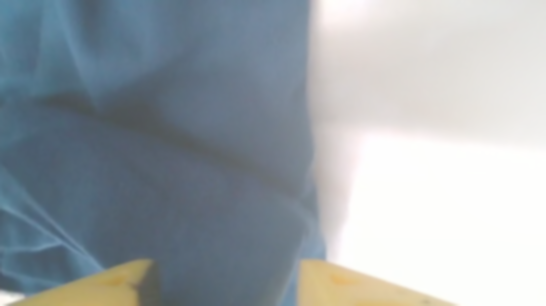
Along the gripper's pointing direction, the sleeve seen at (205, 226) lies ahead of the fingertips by 1.6 cm.
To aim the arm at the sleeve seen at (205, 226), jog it 0.6 cm to the left and 0.3 cm up.
